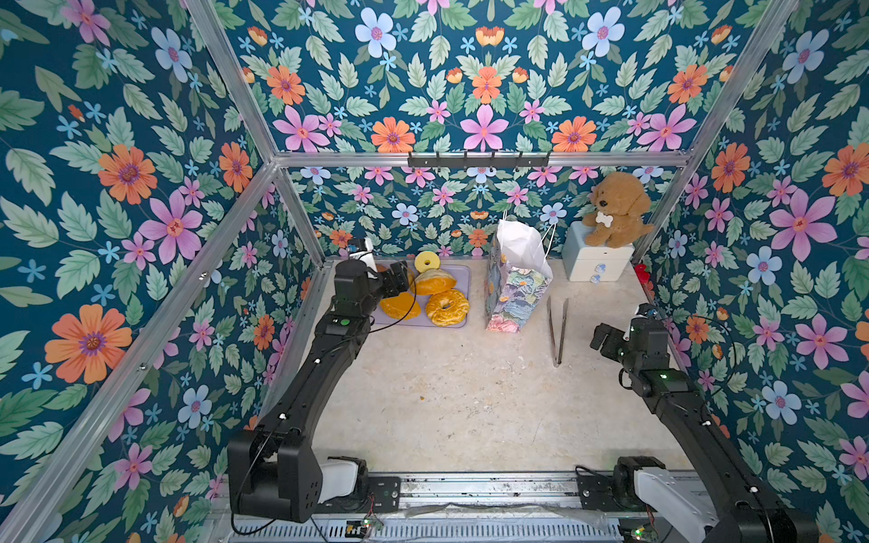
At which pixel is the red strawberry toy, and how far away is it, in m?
(641, 272), 1.199 m
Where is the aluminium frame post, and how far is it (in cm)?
(666, 225), 109.1 cm
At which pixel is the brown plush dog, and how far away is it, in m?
(621, 211), 0.931 m
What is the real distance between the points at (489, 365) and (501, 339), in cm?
9.8
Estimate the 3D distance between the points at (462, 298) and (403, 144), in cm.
48.7
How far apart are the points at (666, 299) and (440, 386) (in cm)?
79.5
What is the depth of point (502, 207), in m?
1.10
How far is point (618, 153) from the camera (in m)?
0.95
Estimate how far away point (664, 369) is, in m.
0.62
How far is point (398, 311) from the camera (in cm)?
99.8
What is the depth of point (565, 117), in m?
0.87
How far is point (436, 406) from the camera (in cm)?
88.6
